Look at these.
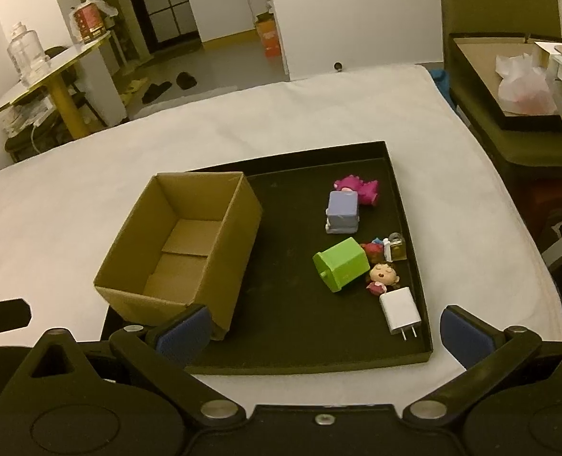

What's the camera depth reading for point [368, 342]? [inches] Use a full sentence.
Point [368, 342] has a depth from the camera of 14.0in.
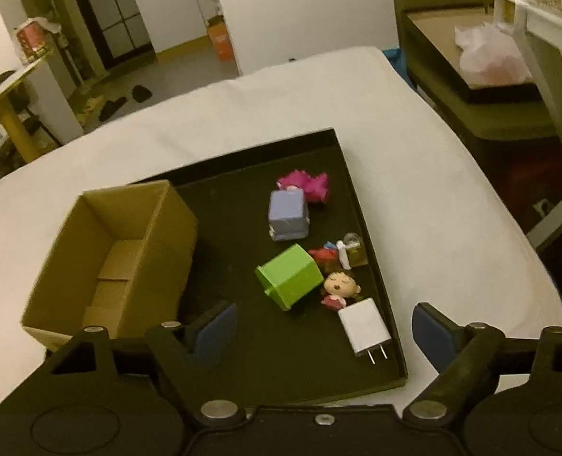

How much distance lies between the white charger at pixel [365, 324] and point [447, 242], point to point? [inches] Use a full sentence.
The 3D distance between the white charger at pixel [365, 324] and point [447, 242] comes to 4.9in.
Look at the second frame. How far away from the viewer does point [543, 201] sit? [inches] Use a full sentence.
Point [543, 201] has a depth from the camera of 23.5in.
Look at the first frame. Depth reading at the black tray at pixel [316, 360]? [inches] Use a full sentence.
The image puts the black tray at pixel [316, 360] at a depth of 14.0in.
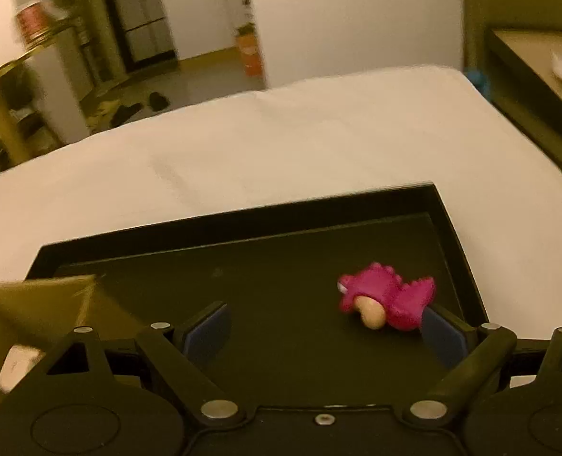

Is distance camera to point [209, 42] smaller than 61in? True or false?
False.
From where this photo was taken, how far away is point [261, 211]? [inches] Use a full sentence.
Point [261, 211] has a depth from the camera of 11.2in.
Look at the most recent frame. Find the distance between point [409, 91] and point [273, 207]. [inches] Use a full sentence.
A string stretched from point [409, 91] to point [273, 207] would measure 12.6in.
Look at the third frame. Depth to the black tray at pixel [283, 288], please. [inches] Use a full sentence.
Looking through the camera, the black tray at pixel [283, 288] is about 10.3in away.
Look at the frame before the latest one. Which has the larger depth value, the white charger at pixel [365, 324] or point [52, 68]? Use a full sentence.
Out of the white charger at pixel [365, 324] and point [52, 68], the one further from the camera is point [52, 68].
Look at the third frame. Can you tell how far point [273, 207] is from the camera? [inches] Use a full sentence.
From the look of it, point [273, 207] is 11.1in from the camera.
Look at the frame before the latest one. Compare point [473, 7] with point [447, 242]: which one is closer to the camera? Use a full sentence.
From the camera's viewpoint, the closer of point [473, 7] and point [447, 242] is point [447, 242].
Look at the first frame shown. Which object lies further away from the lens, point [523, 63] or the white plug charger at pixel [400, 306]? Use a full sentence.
Given point [523, 63] and the white plug charger at pixel [400, 306], the farther one from the lens is point [523, 63].
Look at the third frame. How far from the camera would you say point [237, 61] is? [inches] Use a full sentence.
Point [237, 61] appears at a camera distance of 86.7in.
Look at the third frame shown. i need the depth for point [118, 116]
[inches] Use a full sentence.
In camera coordinates, point [118, 116] has a depth of 74.4in.
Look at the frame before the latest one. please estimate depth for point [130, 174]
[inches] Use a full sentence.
The z-distance from the camera to point [130, 174] is 23.7in.
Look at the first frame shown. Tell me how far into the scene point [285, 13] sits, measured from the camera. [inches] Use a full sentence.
Looking through the camera, point [285, 13] is about 56.5in away.
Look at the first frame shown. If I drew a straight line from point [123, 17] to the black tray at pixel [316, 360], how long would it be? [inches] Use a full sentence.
The estimated distance from the black tray at pixel [316, 360] to point [123, 17] is 135.3in.
